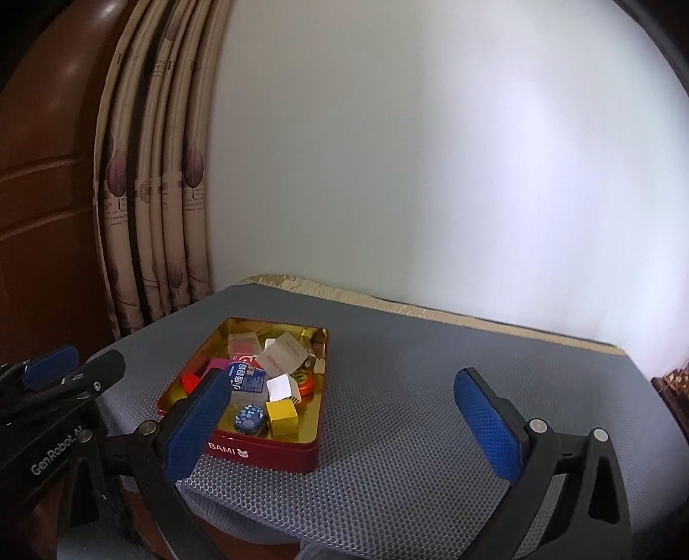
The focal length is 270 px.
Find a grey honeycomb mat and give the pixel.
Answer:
(430, 387)

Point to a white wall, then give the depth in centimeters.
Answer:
[430,172], 59.5 centimeters

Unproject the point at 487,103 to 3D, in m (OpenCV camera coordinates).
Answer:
(0.358, -0.466, 0.480)

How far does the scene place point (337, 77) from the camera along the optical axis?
58.2 centimetres

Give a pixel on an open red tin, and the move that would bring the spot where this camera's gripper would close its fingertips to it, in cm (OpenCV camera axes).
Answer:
[267, 452], offset (-7.7, 12.4, 9.4)

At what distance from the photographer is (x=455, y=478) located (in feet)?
0.75

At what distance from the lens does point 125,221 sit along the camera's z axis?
59.3cm

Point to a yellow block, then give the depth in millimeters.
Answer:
(282,415), 273 millimeters

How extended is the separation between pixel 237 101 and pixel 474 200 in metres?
0.82

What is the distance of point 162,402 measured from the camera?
0.23 m

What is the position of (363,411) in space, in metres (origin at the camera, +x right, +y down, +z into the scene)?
(0.026, 0.166, 0.340)

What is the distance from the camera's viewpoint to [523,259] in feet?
1.88

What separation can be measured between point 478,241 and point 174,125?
1.00m

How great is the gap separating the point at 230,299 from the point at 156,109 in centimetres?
68.8

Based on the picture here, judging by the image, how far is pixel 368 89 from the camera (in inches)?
22.48

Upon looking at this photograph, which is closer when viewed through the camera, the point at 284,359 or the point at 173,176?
the point at 284,359

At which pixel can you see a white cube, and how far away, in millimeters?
(280, 387), 305 millimeters

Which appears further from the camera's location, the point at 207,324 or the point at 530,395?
the point at 207,324

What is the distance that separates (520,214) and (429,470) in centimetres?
59.9

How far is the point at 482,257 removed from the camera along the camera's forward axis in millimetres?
612

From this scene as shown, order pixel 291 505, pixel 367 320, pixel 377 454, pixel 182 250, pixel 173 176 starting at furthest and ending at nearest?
pixel 182 250 → pixel 173 176 → pixel 367 320 → pixel 377 454 → pixel 291 505

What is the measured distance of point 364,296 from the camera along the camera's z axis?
28.84 inches

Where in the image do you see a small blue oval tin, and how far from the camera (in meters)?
(249, 417), 0.272 meters
